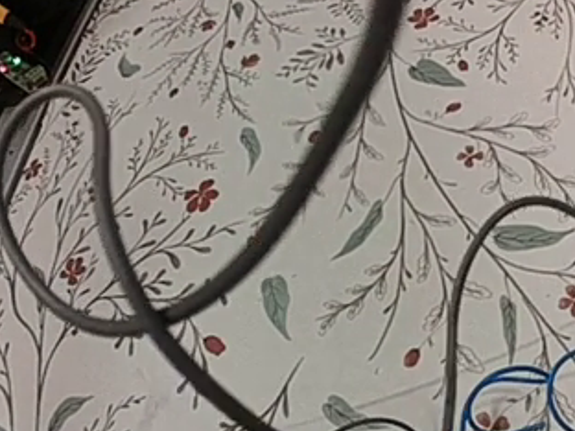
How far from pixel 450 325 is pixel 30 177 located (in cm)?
26.4

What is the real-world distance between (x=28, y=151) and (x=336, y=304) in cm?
23.7

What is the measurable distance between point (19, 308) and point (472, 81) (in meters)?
0.263

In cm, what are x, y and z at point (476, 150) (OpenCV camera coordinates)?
(8.8, -3.1, 28.3)

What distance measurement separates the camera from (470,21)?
335 millimetres

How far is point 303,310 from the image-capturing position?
26.2cm

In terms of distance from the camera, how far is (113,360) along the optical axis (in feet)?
0.904

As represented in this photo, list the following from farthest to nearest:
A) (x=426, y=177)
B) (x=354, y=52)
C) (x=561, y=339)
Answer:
1. (x=354, y=52)
2. (x=426, y=177)
3. (x=561, y=339)

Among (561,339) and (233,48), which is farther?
(233,48)

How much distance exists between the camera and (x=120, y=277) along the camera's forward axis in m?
0.298

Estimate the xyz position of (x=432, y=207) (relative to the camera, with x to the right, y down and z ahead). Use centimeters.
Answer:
(6.4, -0.4, 27.3)

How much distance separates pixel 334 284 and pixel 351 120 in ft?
0.306

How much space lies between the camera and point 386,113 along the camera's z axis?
31.2cm

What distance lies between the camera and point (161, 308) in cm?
28.1

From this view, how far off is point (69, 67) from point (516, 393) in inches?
14.23

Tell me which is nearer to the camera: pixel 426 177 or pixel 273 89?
pixel 426 177

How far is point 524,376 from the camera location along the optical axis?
8.57 inches

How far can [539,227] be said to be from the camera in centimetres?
25.1

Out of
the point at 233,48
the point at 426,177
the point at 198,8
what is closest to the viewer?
the point at 426,177

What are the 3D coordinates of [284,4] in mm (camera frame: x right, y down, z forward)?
(-4, -136, 391)

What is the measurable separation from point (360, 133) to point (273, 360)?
122 millimetres

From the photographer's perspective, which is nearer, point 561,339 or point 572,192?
point 561,339

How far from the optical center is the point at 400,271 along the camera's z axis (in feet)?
0.849
